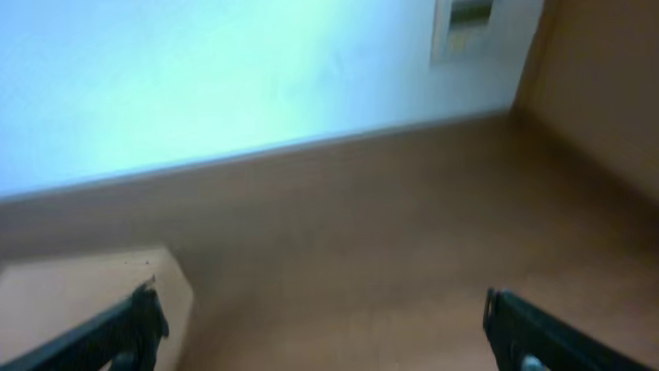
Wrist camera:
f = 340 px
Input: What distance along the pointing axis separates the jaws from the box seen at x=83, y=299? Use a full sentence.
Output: The approach depth from the fingertips to the box seen at x=83, y=299 is about 19.2 centimeters.
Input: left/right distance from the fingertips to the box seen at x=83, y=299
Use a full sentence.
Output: The side-to-side move that centers the gripper on the box seen at x=83, y=299 is 25.6 centimeters left.
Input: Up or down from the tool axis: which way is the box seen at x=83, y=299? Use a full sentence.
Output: In the gripper frame, pointing straight at the box seen at x=83, y=299 requires the gripper to move down.
